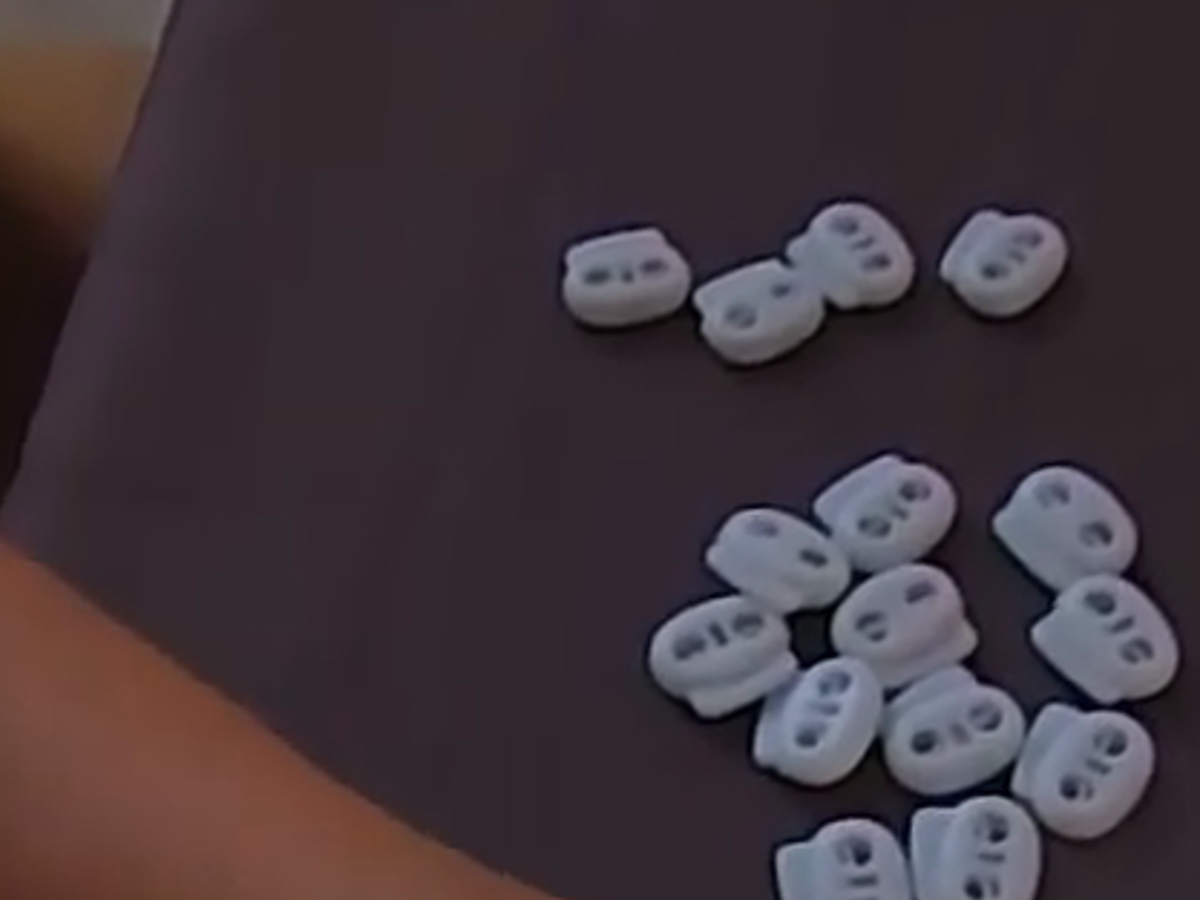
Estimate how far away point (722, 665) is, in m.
0.330
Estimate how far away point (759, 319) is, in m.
0.369
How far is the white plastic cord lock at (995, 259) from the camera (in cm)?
37.5
